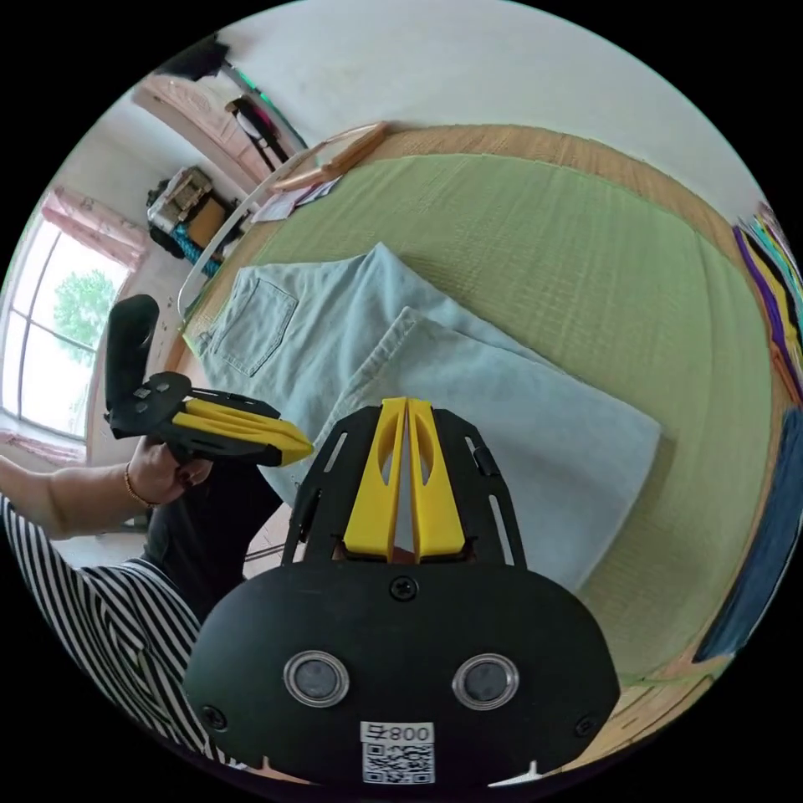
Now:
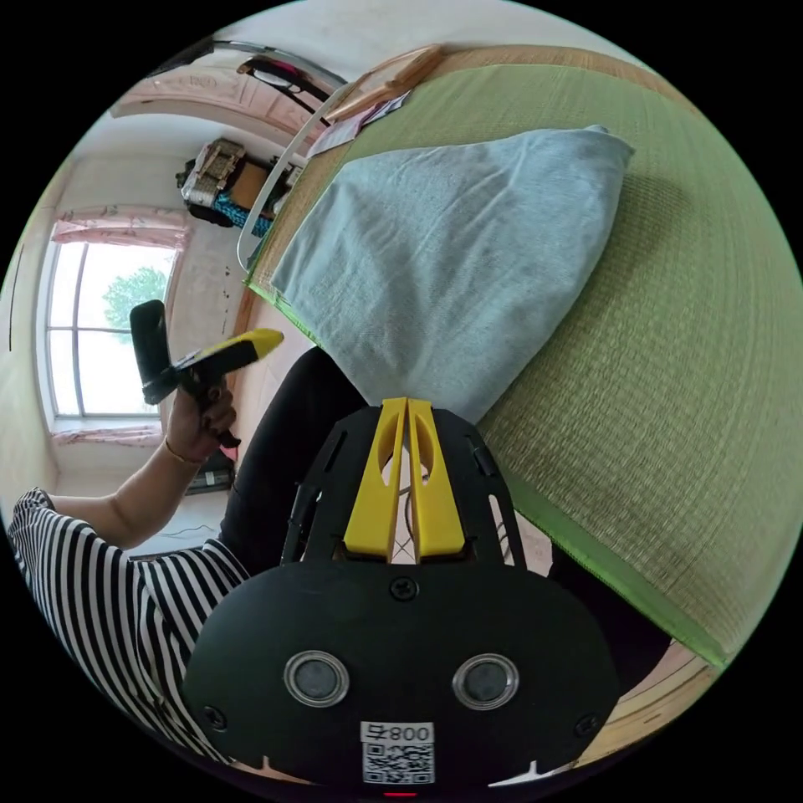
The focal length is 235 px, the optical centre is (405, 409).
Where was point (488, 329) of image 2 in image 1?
[308, 404]
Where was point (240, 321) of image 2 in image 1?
[173, 355]
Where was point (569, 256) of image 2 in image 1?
[361, 355]
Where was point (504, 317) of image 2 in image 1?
[318, 397]
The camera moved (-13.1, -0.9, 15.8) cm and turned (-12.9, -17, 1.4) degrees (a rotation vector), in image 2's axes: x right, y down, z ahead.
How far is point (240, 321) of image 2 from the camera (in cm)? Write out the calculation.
In image 1: (173, 355)
Lens distortion: too large to triangulate
Depth by eye ≈ 294.8 cm
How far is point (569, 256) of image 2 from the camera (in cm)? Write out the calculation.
In image 1: (361, 355)
Lens distortion: too large to triangulate
Depth by eye ≈ 16.9 cm
